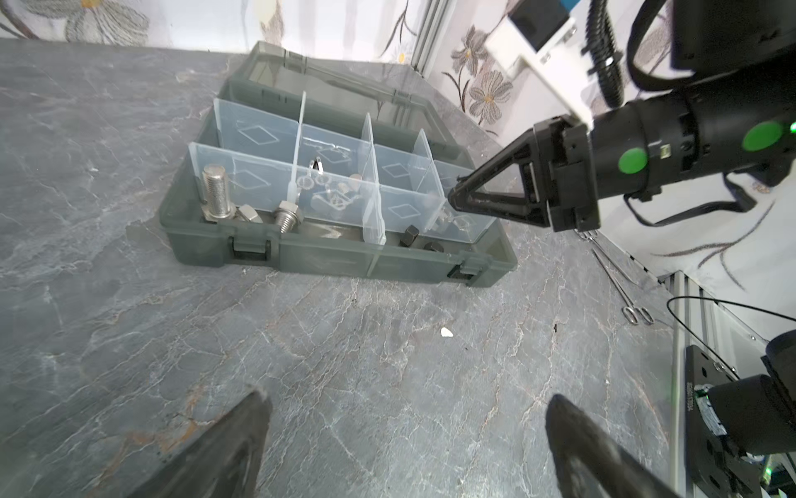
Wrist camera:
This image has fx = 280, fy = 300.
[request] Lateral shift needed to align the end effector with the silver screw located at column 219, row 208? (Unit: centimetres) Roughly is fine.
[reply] 14 left
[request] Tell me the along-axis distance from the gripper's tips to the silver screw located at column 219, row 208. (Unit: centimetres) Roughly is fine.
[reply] 14
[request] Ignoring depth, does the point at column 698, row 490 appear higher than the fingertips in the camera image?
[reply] no
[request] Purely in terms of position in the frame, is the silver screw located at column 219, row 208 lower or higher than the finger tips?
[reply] higher
